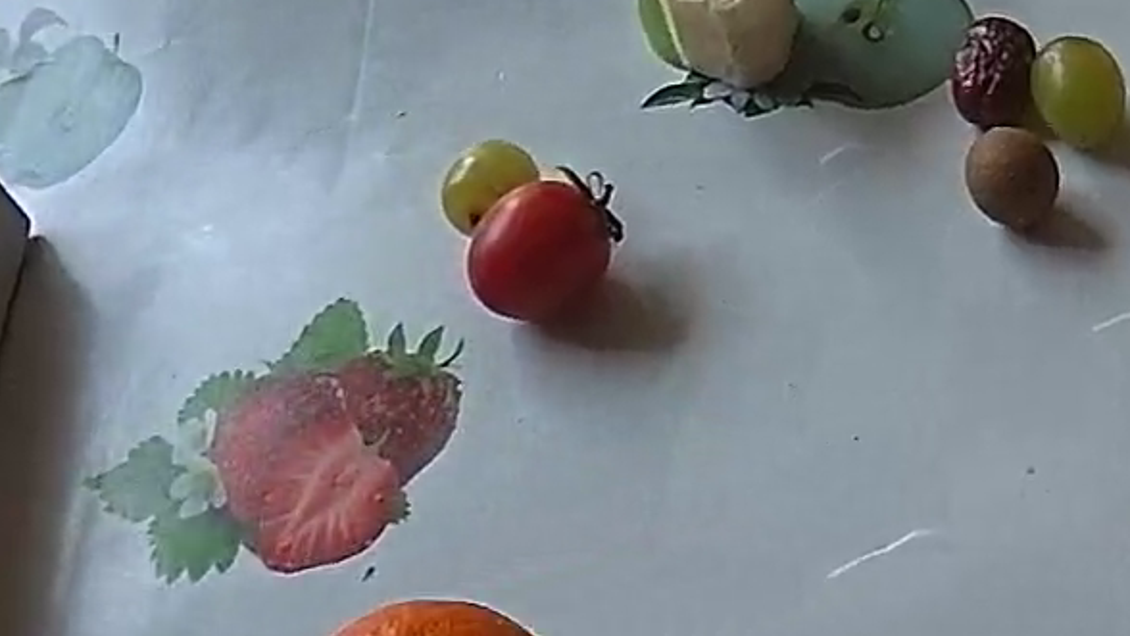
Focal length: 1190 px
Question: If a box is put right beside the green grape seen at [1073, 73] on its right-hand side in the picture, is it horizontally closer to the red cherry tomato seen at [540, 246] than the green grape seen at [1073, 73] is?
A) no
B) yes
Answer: A

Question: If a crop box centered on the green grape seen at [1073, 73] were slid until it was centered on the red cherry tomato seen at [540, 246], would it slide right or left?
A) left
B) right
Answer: A

